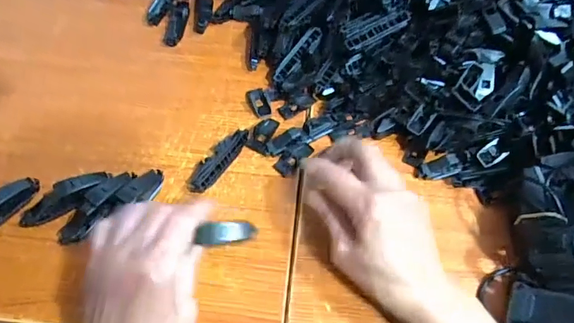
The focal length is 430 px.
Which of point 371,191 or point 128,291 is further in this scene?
point 371,191

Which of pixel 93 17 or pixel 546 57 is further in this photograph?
pixel 93 17

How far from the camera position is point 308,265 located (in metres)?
0.367

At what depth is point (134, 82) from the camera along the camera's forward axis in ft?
1.633

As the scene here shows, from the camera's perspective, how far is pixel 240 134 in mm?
427

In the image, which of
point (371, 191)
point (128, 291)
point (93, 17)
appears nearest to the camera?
point (128, 291)

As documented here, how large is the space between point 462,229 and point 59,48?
49.9 centimetres

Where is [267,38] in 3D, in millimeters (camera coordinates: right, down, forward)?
(-22, -138, 484)

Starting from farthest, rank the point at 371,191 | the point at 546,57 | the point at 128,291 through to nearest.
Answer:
1. the point at 546,57
2. the point at 371,191
3. the point at 128,291

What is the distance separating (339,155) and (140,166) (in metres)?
0.197

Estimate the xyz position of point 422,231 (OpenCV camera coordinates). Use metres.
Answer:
(0.103, 0.053, 0.330)

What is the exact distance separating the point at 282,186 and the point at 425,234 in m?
0.142

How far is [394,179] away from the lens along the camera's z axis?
0.337 metres

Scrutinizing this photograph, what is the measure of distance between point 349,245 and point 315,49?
0.244 meters

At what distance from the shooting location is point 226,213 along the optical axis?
1.289 feet

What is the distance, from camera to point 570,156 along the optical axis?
370 millimetres

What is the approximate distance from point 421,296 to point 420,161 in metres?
0.165

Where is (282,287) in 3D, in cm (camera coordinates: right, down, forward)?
(-0.3, 10.4, 35.8)

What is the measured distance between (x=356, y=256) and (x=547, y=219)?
6.16 inches

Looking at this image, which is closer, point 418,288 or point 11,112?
point 418,288

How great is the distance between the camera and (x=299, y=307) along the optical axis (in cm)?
34.5

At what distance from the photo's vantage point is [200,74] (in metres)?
0.497

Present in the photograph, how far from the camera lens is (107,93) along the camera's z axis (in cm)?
48.6
